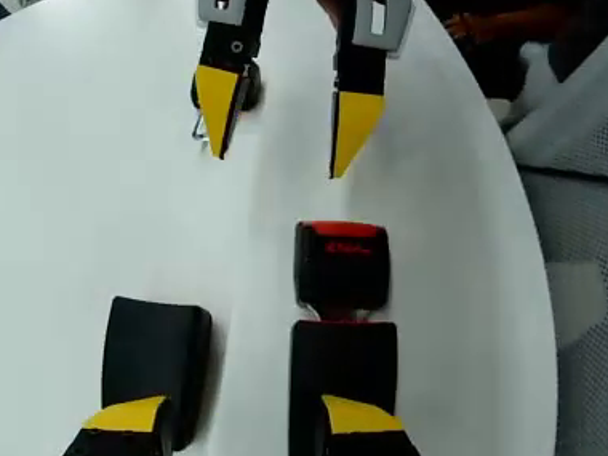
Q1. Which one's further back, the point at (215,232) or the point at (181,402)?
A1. the point at (215,232)

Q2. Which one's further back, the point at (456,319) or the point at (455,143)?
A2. the point at (455,143)

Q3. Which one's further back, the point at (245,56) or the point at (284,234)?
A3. the point at (284,234)

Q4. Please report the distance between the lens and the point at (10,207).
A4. 20 cm

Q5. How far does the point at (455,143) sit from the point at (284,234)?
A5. 16 cm

